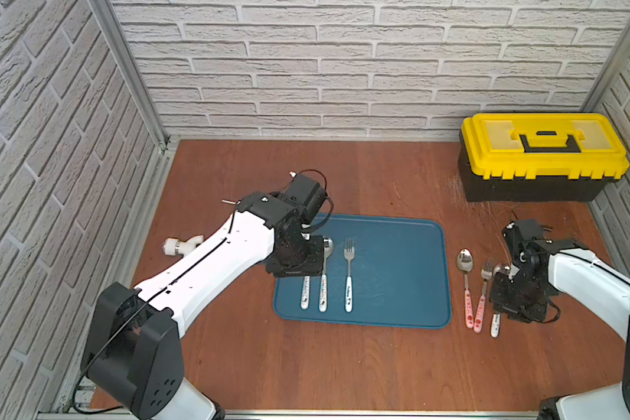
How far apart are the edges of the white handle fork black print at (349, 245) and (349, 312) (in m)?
0.16
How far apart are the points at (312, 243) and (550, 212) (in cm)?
65.7
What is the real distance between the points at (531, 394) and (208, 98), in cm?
102.5
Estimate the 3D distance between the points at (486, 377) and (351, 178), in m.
0.57
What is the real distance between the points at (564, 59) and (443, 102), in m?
0.31
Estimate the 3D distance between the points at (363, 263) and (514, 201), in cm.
43.3
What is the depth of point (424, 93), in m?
1.15
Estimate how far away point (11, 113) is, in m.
0.70
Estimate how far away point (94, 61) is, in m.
0.94
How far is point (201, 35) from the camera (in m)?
1.02
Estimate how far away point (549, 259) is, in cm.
64.1
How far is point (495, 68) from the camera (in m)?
1.09
